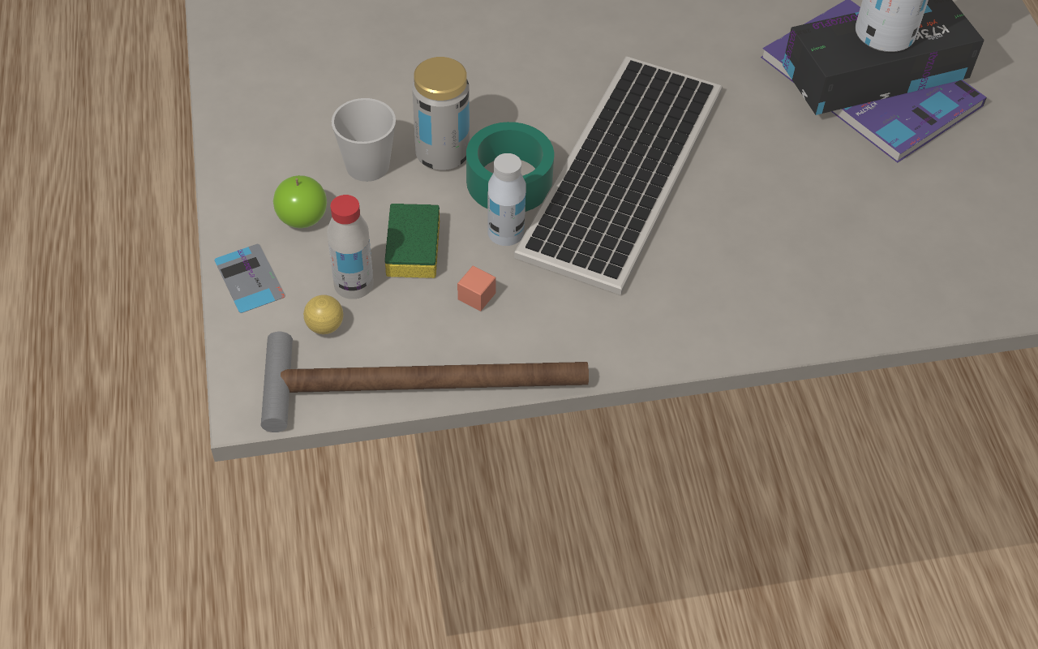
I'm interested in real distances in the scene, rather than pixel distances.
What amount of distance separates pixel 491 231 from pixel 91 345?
1235 millimetres

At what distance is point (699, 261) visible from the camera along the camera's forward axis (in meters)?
1.582

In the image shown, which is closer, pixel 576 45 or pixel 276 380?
pixel 276 380

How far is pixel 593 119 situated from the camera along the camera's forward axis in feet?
5.562

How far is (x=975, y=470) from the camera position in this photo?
243.4cm

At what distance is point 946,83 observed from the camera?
1.744 m

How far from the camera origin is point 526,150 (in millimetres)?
1653

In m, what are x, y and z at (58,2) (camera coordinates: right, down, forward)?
(-1.034, -0.722, 3.113)

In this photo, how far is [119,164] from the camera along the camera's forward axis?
282.2 centimetres

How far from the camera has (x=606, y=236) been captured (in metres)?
1.579

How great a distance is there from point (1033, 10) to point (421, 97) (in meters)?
2.116

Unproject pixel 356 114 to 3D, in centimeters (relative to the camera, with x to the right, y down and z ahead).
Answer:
(-19.1, -24.7, 163.1)

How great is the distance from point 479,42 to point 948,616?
1224mm

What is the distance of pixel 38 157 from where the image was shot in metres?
2.827

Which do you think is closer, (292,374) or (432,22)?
(292,374)

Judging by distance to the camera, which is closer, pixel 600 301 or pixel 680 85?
pixel 600 301

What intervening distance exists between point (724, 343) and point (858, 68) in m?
0.405
